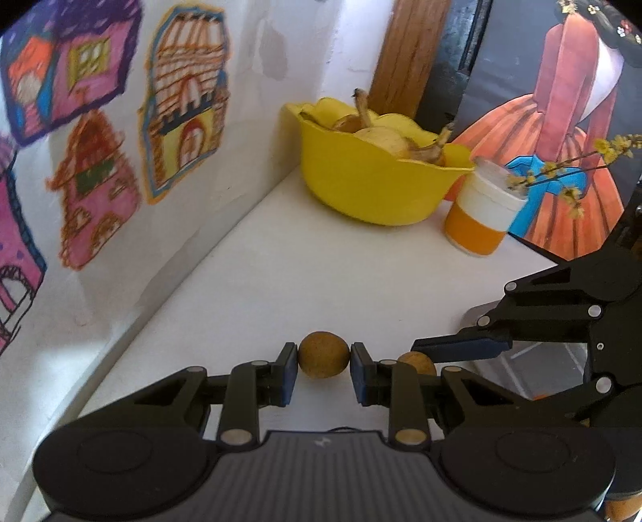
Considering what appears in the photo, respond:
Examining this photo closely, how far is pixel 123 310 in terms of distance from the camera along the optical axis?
126 millimetres

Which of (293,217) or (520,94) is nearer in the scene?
(293,217)

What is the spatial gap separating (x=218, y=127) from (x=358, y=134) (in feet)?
0.426

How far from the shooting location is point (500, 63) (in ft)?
1.345

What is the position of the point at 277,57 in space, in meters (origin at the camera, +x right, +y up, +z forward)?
(-0.039, 0.191, 0.203)

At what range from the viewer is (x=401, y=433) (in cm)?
6.1

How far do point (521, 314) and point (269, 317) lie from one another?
0.503 feet

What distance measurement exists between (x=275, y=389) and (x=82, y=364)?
93mm

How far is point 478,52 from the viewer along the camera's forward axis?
41.0 centimetres

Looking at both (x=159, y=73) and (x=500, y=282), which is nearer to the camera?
(x=159, y=73)

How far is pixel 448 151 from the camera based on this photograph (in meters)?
0.324

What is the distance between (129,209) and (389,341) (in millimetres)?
180

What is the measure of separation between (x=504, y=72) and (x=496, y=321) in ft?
1.988

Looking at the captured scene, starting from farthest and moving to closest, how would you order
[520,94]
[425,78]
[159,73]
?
1. [520,94]
2. [425,78]
3. [159,73]

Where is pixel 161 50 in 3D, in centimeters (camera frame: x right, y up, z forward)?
(-6.9, 9.8, 8.4)

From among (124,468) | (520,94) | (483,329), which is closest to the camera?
(124,468)

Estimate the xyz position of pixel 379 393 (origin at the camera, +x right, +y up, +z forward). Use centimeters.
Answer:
(2.1, -4.4, 10.6)

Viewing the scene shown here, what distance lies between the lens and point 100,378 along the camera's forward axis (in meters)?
0.120

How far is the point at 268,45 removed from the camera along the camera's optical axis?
0.176 meters

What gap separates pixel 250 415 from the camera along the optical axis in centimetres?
7.1

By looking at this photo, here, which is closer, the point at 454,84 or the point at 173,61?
the point at 173,61

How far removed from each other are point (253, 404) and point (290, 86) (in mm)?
299

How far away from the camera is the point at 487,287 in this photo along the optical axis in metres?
0.283
